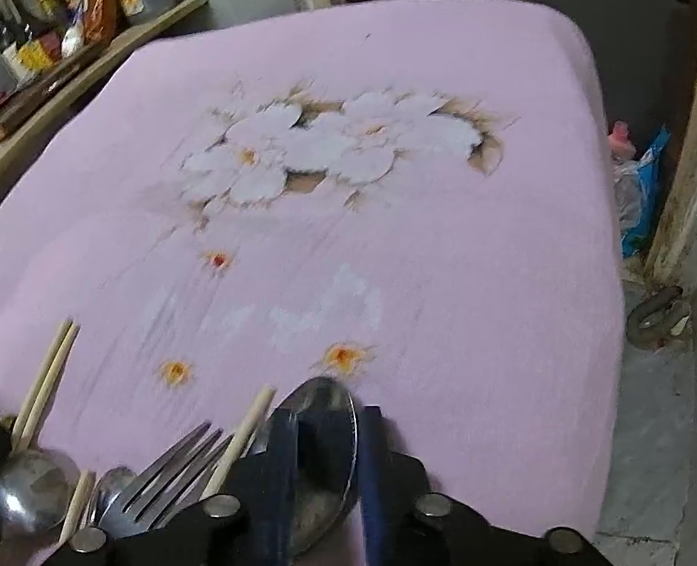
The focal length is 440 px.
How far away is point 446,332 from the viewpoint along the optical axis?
0.448 ft

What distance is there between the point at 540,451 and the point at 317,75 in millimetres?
276

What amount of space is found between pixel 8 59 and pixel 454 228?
1.068 metres

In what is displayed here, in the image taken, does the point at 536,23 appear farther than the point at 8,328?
Yes

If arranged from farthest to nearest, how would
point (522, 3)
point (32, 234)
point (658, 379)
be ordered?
1. point (658, 379)
2. point (522, 3)
3. point (32, 234)

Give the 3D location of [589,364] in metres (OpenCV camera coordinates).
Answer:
(0.078, 0.025, 0.124)

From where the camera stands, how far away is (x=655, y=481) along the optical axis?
64.6 cm

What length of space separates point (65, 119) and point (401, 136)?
1.896ft

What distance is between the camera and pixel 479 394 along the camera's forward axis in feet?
0.400

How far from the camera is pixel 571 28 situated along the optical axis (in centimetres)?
27.0

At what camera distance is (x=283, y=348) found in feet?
0.476

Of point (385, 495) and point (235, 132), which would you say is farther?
point (235, 132)

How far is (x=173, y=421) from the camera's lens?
139mm

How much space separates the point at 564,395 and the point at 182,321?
14.1 cm

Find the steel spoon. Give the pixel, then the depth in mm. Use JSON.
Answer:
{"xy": [323, 422], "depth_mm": 111}

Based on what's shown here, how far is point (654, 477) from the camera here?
652mm

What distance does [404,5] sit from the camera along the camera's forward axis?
329 millimetres

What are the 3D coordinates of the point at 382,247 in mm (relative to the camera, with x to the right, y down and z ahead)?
(13, -14, 167)
